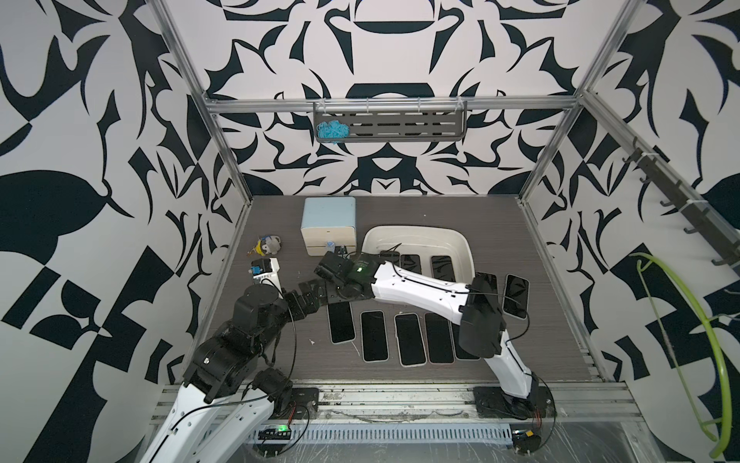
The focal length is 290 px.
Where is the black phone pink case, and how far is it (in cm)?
(373, 322), 88.5 cm
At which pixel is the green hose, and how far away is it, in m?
(727, 437), 0.503 m
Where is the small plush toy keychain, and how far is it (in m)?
(269, 245), 1.014 m
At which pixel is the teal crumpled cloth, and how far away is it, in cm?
(333, 130), 92.2 cm
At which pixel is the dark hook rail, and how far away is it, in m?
(715, 235), 0.552 m
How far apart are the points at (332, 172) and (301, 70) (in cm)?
38.6
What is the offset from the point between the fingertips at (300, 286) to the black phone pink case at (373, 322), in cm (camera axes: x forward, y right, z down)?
18.6, 17.5, 14.7
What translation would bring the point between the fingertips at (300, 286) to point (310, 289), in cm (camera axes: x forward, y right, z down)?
-9.3, 4.2, -1.4
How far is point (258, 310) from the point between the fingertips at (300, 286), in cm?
22.9
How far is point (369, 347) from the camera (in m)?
0.83
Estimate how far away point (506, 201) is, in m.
1.24
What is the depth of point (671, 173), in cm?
64.9
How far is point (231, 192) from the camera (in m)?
1.16
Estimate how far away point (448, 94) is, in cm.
93.9
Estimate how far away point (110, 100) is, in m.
0.62
